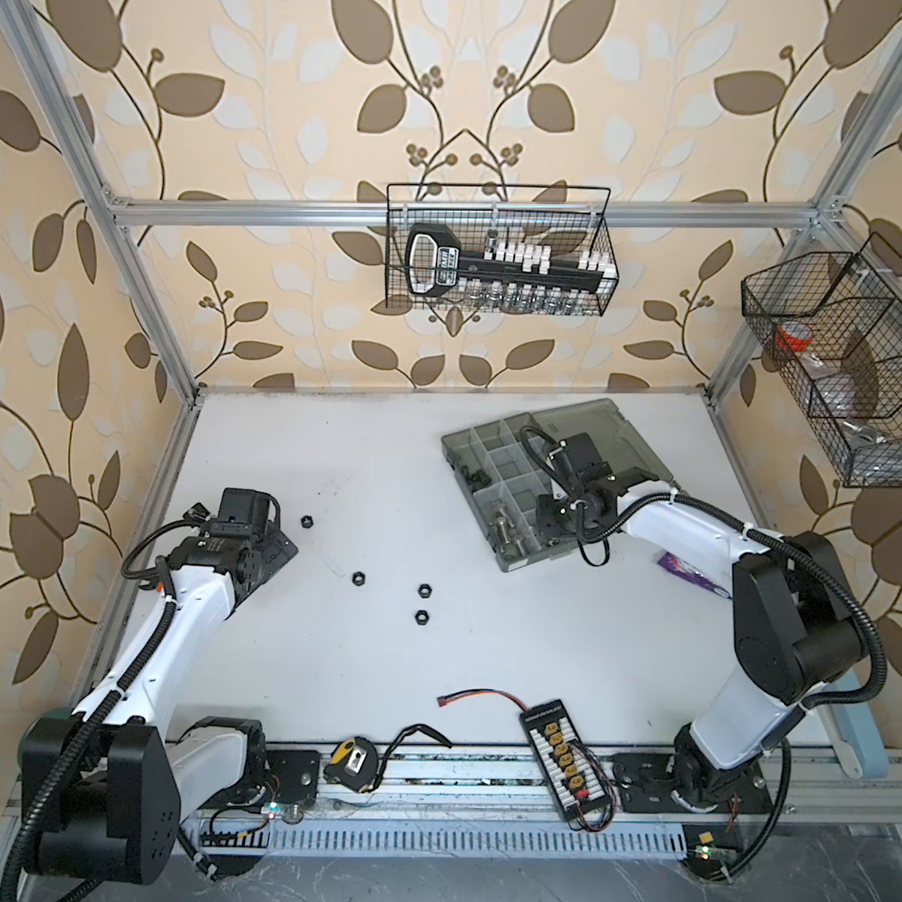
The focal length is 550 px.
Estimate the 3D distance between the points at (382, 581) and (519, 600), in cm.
23.5
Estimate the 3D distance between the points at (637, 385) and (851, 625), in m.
0.831
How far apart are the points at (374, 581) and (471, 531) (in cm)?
19.7
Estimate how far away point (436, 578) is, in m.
0.944
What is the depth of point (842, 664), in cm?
48.1
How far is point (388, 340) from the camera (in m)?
1.162
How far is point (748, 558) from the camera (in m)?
0.502
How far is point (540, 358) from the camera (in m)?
1.202
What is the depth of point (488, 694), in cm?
82.9
